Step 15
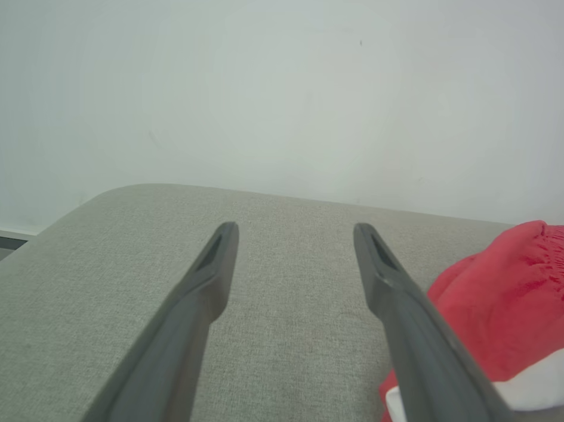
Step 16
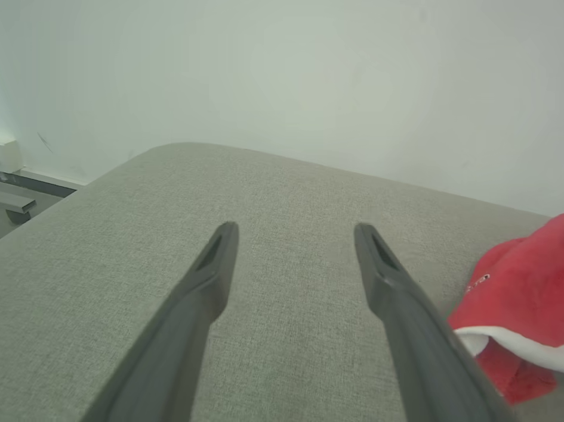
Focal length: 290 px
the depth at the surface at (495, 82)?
20.9 inches
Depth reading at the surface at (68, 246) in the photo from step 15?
12.8 inches
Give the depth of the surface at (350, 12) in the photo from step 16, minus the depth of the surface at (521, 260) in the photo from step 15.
9.9 inches
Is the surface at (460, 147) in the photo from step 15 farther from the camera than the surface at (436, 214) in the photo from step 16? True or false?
True
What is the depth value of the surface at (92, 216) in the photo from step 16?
11.7 inches
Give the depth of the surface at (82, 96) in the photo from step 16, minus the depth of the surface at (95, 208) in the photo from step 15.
12.1 inches
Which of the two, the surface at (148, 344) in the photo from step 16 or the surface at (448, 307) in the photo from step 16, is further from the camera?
The surface at (448, 307) in the photo from step 16
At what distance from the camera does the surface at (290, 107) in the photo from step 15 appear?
23.2 inches
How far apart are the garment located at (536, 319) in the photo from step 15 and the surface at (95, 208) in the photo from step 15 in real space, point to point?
20.2 inches
